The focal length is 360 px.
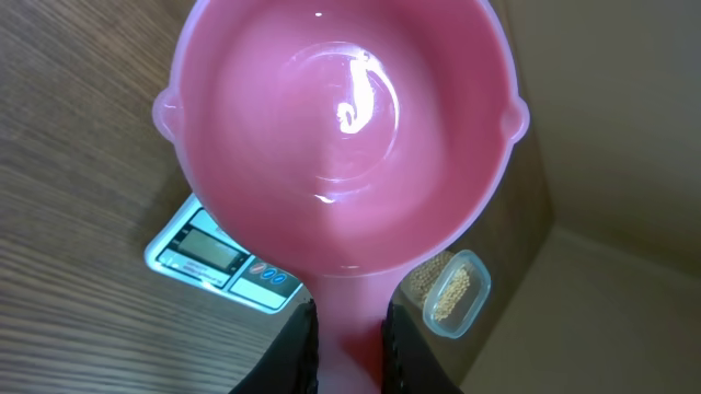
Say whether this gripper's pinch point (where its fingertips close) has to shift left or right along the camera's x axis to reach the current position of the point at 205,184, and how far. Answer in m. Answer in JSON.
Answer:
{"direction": "left", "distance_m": 0.032}

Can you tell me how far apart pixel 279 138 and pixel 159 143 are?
0.192 m

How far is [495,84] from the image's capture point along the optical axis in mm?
83

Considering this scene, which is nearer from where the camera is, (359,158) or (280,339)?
(280,339)

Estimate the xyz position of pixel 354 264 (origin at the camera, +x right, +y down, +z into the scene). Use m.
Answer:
(0.001, 0.016, 0.087)

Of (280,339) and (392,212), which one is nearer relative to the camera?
(280,339)

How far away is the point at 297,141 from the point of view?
0.101m

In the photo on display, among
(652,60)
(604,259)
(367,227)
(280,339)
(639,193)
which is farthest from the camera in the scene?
(604,259)

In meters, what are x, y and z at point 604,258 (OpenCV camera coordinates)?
(0.624, 0.150, 0.868)

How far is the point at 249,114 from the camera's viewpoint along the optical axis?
9.6cm

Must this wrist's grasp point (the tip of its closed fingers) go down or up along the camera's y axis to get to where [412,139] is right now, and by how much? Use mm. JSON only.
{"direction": "up", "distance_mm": 50}

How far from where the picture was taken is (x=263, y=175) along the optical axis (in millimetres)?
97

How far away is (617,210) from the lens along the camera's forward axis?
73.0 cm

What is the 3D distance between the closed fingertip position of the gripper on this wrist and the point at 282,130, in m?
0.056

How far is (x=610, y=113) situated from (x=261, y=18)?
0.602 meters

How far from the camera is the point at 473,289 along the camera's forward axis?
578 millimetres

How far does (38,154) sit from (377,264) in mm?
233

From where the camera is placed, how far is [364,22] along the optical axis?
95 millimetres

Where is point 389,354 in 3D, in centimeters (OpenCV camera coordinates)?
(0.7, 3.0, 6.9)

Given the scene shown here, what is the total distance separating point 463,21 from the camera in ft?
0.267

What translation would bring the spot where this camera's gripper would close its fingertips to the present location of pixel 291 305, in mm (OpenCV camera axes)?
(-65, 86, 299)

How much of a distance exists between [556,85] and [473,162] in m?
0.555

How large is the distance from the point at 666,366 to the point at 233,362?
34.20 inches

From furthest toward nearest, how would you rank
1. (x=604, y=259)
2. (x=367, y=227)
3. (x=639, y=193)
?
(x=604, y=259), (x=639, y=193), (x=367, y=227)

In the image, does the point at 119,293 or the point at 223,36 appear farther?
the point at 119,293

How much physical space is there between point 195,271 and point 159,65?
15.6cm

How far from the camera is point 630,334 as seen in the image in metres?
0.776
